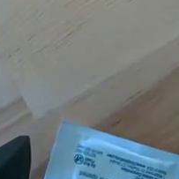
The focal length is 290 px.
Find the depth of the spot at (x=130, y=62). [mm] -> The spot at (x=130, y=62) sits about 97 mm away.
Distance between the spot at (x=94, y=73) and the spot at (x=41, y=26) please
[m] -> About 0.025 m.
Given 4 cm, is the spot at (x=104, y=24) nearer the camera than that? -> no
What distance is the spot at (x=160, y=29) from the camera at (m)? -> I'd estimate 0.096 m.
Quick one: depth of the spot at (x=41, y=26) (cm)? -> It's roughly 10.1 cm from the lens.
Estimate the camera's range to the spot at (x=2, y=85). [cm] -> About 10.3 cm from the camera.
